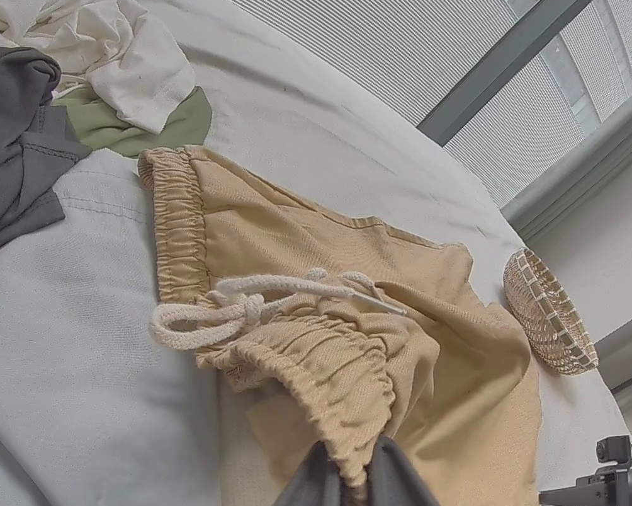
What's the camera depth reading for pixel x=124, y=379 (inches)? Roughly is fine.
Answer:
5
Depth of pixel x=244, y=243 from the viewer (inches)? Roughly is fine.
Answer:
8
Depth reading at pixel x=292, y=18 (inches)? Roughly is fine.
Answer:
40
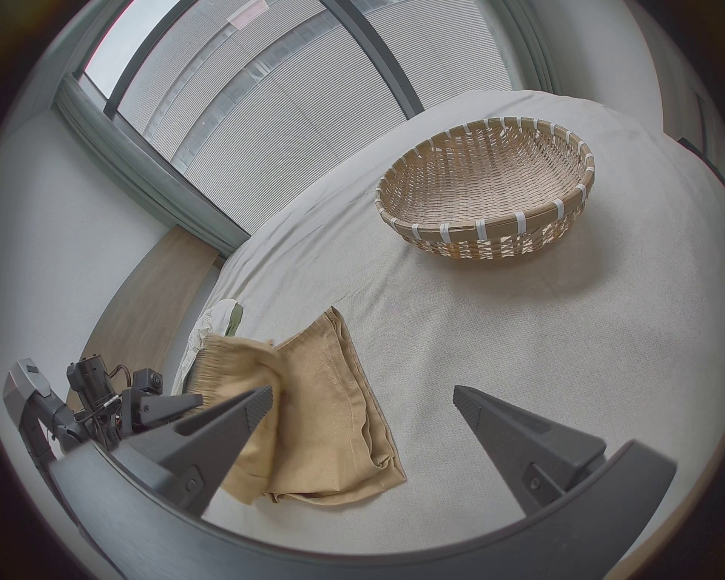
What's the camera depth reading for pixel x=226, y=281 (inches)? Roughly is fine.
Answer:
35
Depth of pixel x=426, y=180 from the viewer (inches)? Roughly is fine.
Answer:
12
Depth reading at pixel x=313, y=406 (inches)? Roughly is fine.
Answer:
9
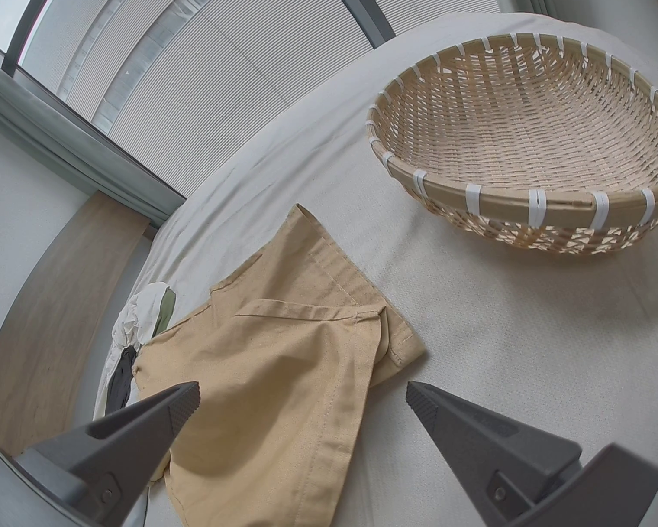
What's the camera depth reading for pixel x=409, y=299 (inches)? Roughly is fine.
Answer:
7
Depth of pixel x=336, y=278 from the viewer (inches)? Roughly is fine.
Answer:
9
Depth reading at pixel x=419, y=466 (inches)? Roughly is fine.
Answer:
4
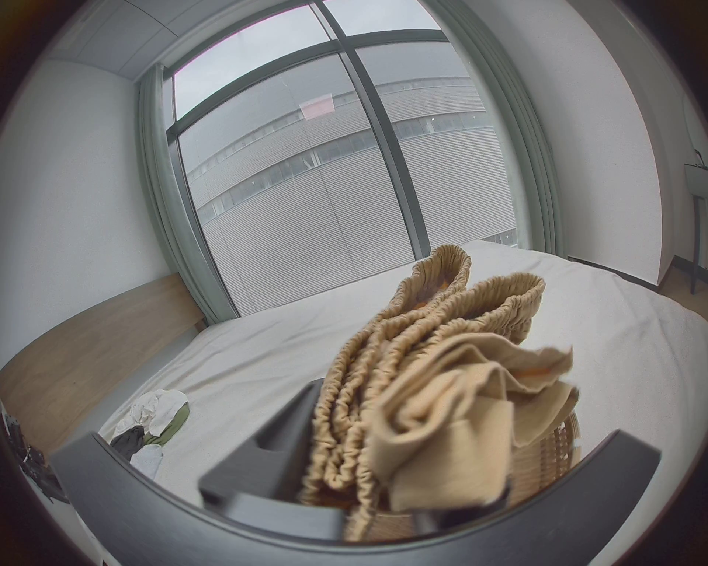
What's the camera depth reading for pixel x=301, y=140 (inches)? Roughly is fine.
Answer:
40
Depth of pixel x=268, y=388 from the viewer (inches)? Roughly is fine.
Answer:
17
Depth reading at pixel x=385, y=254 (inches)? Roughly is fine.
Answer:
47
